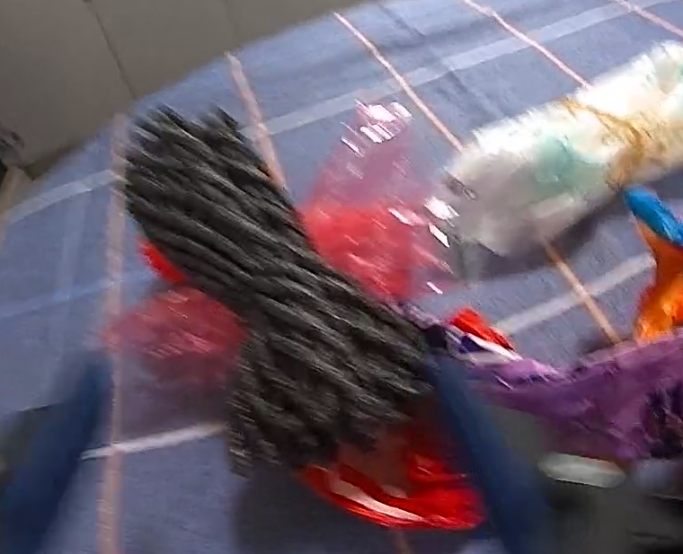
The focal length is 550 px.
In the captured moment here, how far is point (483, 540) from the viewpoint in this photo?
142 millimetres

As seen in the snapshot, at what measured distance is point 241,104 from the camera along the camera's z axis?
344 millimetres

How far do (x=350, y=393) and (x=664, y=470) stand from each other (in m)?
0.101

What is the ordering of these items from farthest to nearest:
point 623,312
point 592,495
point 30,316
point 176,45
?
point 176,45 > point 30,316 > point 623,312 > point 592,495

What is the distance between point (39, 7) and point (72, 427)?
1.680 m

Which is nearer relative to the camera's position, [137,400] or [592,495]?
[592,495]

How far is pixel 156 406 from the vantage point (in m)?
0.198

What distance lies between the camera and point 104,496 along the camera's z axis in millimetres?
171

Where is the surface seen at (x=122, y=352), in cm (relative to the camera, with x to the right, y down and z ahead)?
(-9.1, 3.3, 21.9)

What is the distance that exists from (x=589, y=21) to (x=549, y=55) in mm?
56

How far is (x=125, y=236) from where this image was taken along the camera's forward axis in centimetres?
27.3

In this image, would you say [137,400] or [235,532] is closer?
[235,532]

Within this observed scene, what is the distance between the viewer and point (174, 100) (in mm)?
369

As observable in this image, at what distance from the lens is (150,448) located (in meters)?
0.185

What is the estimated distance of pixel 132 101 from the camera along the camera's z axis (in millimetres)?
1607

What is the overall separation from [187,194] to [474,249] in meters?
0.119

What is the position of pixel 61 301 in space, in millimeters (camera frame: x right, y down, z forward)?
(-136, 14, 247)

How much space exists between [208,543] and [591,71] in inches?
11.84

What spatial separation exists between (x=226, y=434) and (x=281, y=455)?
68 millimetres

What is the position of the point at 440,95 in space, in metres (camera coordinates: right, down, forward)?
(0.058, -0.102, 0.301)

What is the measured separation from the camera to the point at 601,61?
28.7cm

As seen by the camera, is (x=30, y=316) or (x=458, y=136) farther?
(x=458, y=136)

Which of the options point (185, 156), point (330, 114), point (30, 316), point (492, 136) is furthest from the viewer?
point (330, 114)
